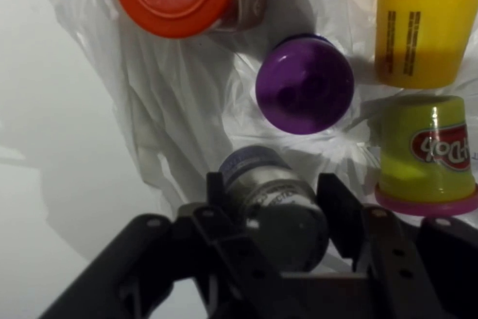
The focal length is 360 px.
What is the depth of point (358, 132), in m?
0.222
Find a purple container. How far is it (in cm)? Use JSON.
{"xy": [304, 86], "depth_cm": 16.7}
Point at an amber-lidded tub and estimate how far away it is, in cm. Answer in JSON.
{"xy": [429, 31], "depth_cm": 15.9}
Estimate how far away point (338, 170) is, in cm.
23.5
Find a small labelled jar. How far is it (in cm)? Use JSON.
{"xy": [277, 206], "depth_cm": 13.6}
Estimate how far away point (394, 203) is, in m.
0.198
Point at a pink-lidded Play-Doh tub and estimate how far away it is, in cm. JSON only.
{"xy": [429, 156], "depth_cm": 18.3}
